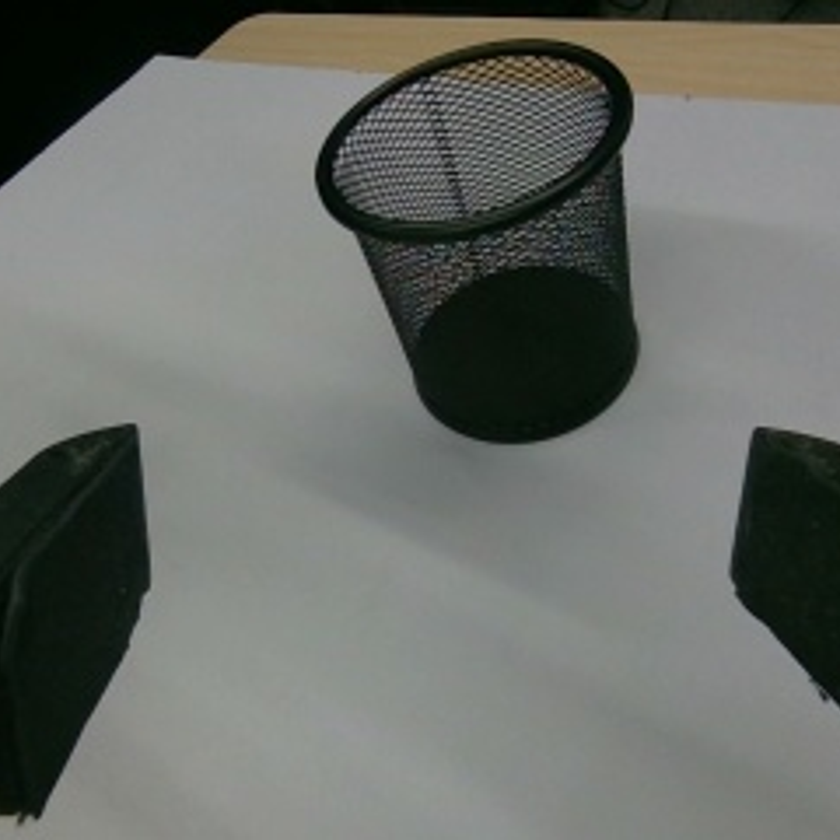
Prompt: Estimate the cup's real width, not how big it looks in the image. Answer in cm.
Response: 7.6 cm

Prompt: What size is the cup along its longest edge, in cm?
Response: 12.7 cm

